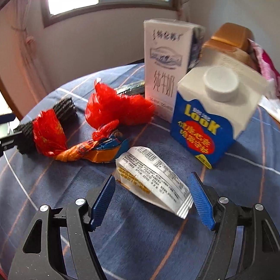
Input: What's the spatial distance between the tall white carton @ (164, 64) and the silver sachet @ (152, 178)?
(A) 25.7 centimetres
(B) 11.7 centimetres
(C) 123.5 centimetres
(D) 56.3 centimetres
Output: B
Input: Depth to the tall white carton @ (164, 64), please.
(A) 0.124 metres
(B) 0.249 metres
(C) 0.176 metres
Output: A
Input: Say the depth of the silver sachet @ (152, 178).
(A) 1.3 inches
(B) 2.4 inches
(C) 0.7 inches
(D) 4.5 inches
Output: D
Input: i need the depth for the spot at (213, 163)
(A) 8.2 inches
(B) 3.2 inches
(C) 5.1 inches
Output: C
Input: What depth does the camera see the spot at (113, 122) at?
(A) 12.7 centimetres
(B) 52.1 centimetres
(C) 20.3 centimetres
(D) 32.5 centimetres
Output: A
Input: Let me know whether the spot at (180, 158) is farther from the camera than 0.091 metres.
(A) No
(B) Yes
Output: B
